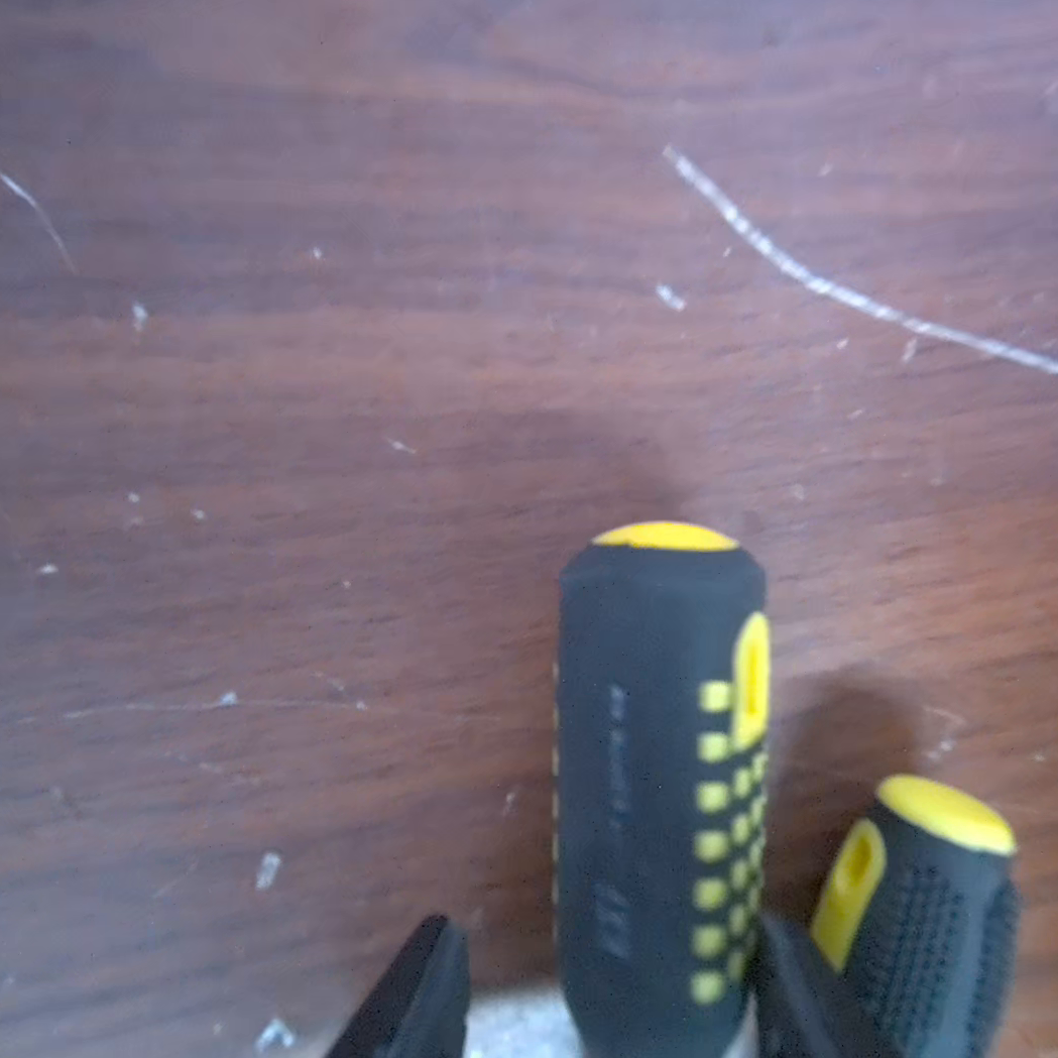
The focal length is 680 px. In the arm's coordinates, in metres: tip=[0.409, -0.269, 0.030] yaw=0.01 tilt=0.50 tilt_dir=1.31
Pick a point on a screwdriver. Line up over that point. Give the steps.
Screwdriver: at (657, 778)
Where the gripper would land: (602, 927)
Gap right in the picture ≈ 0.004 m
Gap up in the picture ≈ 0.025 m
Picture right, in the arm's axes = (cos(yaw), sin(yaw)) = (cos(0.01), sin(0.01)) = (1.000, 0.010)
Picture up, in the arm's axes = (-sin(yaw), cos(yaw)) = (-0.010, 1.000)
Move = gap right × picture right + gap up × picture up = 0.004 × (1.000, 0.010) + 0.025 × (-0.010, 1.000) = (0.004, 0.025) m
Goal = tip + move = (0.409, -0.269) + (0.004, 0.025) = (0.413, -0.244) m
Length of the move = √(0.004² + 0.025²) = 0.025 m
Already lined up (within 0.02 m)? 0.025 ≥ 0.02, so no
